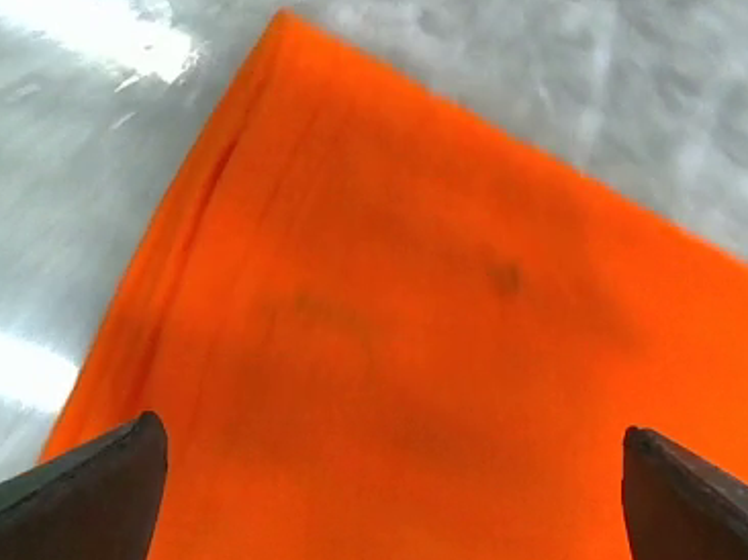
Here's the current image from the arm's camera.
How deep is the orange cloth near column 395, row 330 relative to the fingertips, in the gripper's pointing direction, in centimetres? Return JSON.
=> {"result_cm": 5.4}
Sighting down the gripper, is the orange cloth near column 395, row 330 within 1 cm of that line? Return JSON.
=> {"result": false}
